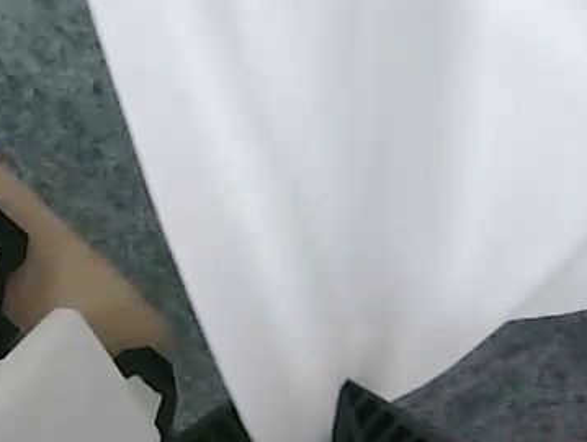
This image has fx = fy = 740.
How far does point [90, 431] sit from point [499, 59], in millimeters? It's about 110mm.
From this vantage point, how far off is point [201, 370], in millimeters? That's 198mm.
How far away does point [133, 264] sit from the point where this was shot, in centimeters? Estimated at 18.7cm.
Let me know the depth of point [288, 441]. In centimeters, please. It's roughly 12.1cm from the lens.
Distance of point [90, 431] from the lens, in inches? I'd estimate 5.7in.
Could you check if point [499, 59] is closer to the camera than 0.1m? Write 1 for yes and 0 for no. 0
